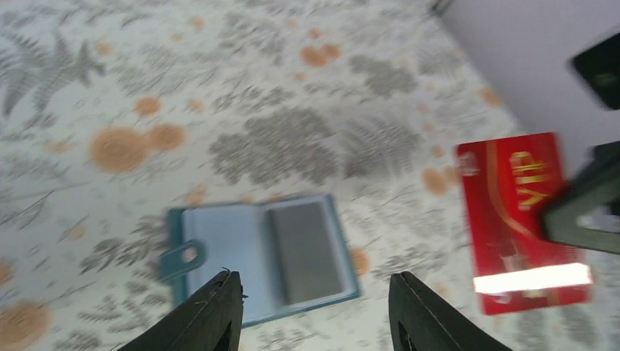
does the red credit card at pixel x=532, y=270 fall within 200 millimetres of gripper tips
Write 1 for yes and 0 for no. 1
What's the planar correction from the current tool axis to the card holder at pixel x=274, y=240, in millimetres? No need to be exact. 36 millimetres left / 98 millimetres down.
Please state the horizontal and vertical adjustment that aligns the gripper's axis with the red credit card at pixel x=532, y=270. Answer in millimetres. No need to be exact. 106 millimetres right / 37 millimetres down.
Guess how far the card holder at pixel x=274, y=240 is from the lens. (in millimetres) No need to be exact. Roughly 278 millimetres.
